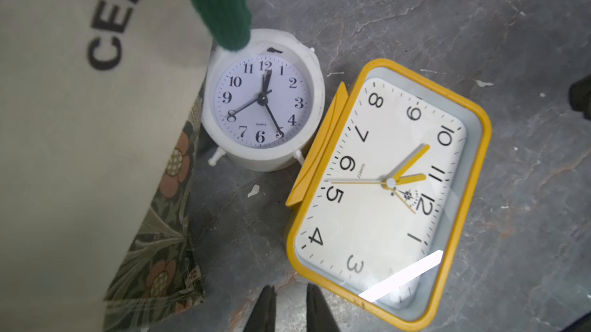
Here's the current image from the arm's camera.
**Question:** Does a 9 in opening suffice to grasp the yellow alarm clock at (x=386, y=196) across its width?
[1] Yes
[2] No
**Answer:** 1

**Question:** Please tell me the depth of the yellow alarm clock at (x=386, y=196) as seen from the camera.
[1] 6.2 in
[2] 65.1 in
[3] 13.6 in
[4] 29.7 in
**Answer:** 1

**Question:** What's the straight distance from the desk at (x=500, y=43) over to the yellow alarm clock at (x=386, y=196)?
[1] 39.4 in
[2] 7.5 in
[3] 22.6 in
[4] 13.0 in
**Answer:** 2

**Question:** nearer the camera? the white alarm clock at (x=262, y=100) or the canvas bag
[1] the white alarm clock
[2] the canvas bag
**Answer:** 2

**Question:** distance the white alarm clock at (x=262, y=100) and the canvas bag at (x=53, y=132)
[1] 8.8 in
[2] 4.4 in
[3] 34.4 in
[4] 17.4 in
**Answer:** 2

